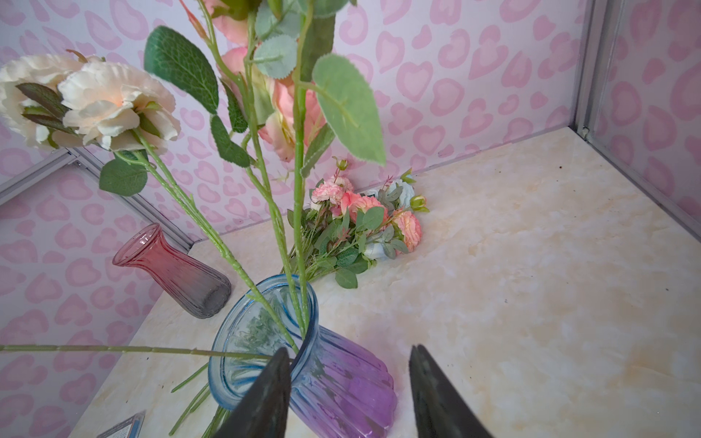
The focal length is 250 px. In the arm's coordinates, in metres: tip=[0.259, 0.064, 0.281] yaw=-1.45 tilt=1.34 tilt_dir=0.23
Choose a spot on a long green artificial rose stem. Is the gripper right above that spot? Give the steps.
Long green artificial rose stem: pixel (222, 354)
Spot straight below the gripper: below the picture
Gap right in the picture ≈ -0.137 m
Gap up in the picture ≈ 0.046 m
Picture right, in the arm's axes = (cos(yaw), sin(yaw)) = (cos(-1.45), sin(-1.45)) = (0.121, -0.993)
Picture up, in the arm's axes = (-sin(yaw), cos(yaw)) = (0.993, 0.121)
Move = gap right × picture right + gap up × picture up = -0.137 × (0.121, -0.993) + 0.046 × (0.993, 0.121) = (0.029, 0.142) m
Target = tip + move = (0.259, 0.064) + (0.029, 0.142) = (0.288, 0.206) m
Length of the move = √(0.029² + 0.142²) = 0.145 m
Lined up (within 0.02 m)? 0.145 ≥ 0.02, so no
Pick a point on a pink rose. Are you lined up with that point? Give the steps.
Pink rose: pixel (405, 219)
Spot straight below the gripper: below the picture
Gap right in the picture ≈ 0.017 m
Gap up in the picture ≈ 0.284 m
Picture right, in the arm's axes = (cos(yaw), sin(yaw)) = (cos(-1.45), sin(-1.45)) = (0.121, -0.993)
Picture up, in the arm's axes = (-sin(yaw), cos(yaw)) = (0.993, 0.121)
Move = gap right × picture right + gap up × picture up = 0.017 × (0.121, -0.993) + 0.284 × (0.993, 0.121) = (0.284, 0.017) m
Target = tip + move = (0.259, 0.064) + (0.284, 0.017) = (0.543, 0.081) m
Length of the move = √(0.284² + 0.017²) = 0.285 m
Lined up (within 0.02 m)? 0.285 ≥ 0.02, so no
